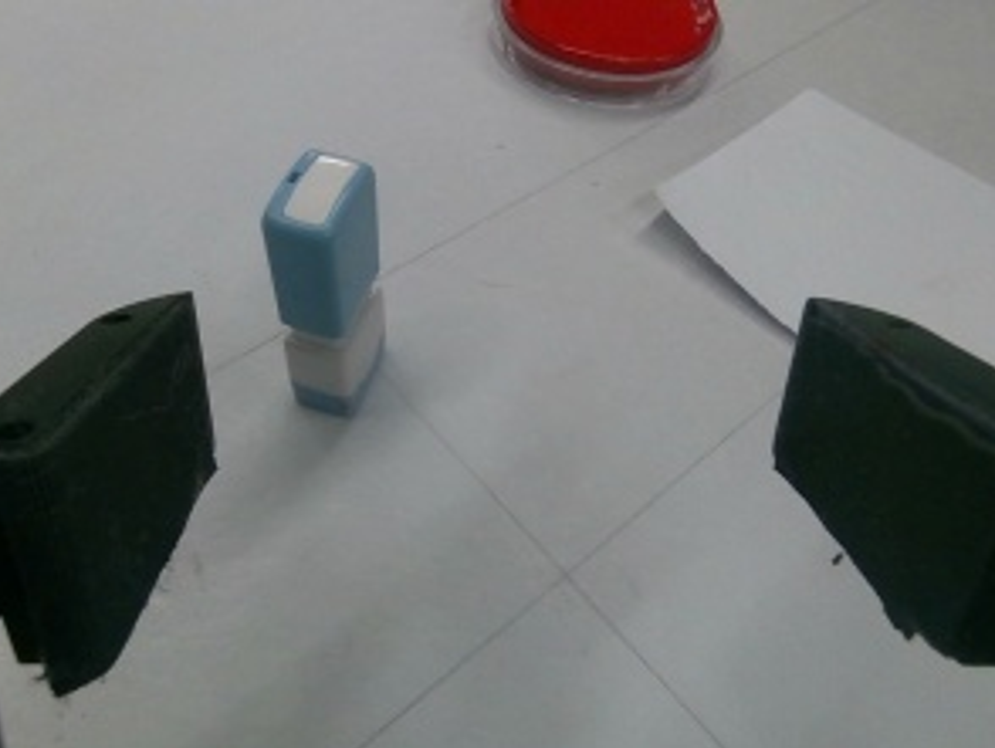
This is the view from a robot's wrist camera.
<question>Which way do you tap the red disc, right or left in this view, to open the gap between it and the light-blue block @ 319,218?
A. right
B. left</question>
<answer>A. right</answer>
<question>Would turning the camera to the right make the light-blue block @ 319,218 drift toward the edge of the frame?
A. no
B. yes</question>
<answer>B. yes</answer>
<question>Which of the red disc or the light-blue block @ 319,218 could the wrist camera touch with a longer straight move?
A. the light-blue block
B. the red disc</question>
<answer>B. the red disc</answer>
